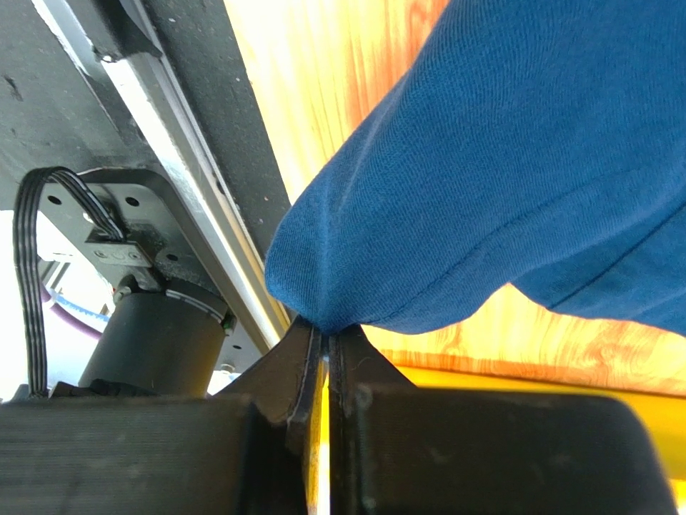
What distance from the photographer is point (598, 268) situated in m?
0.18

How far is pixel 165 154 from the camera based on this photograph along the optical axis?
0.18 m

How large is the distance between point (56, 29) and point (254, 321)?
188 mm

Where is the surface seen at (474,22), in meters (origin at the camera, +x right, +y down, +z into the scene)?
(0.030, -0.053, 0.105)

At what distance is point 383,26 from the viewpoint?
0.13 m

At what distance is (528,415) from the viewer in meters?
0.03

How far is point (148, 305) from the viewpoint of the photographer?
0.23 meters

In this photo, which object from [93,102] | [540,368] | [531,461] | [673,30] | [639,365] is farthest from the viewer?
[540,368]

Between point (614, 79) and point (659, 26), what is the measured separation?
0.01 m

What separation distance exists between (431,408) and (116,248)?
0.24m

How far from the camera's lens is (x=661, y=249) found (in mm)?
169

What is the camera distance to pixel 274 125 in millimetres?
160

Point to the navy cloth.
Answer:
(539, 161)

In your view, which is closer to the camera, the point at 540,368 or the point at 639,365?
the point at 639,365

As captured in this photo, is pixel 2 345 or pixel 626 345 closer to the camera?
pixel 626 345

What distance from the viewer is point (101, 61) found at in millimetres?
145

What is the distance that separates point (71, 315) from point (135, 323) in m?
0.13

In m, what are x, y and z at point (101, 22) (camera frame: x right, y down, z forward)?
(-0.073, -0.071, 0.135)
